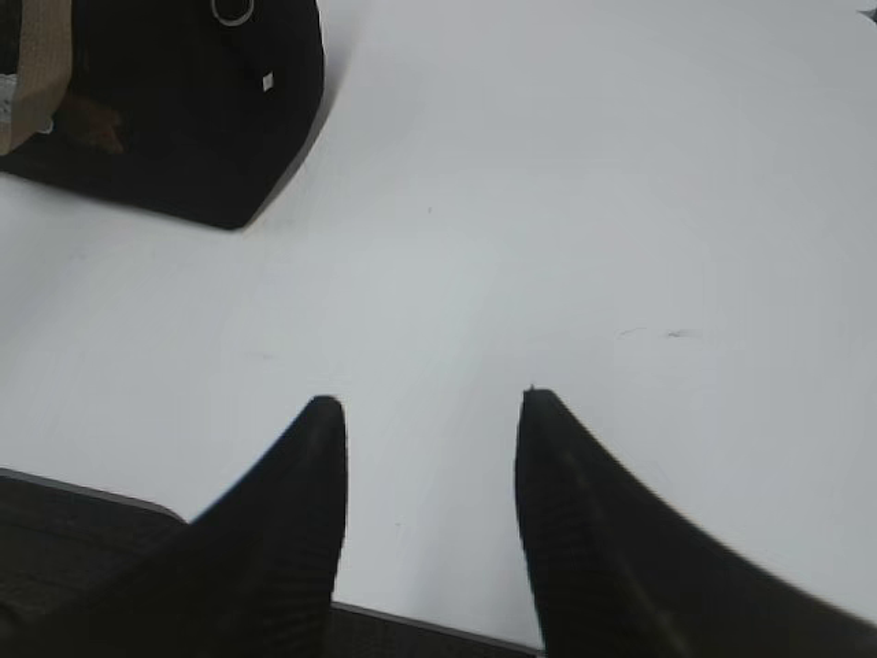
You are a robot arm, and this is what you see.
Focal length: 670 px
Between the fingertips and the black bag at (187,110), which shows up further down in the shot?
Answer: the fingertips
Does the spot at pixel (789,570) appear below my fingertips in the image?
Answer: yes
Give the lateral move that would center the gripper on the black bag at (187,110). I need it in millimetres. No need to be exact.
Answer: left by 138 mm
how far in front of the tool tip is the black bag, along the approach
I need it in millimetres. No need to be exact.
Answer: 308 mm
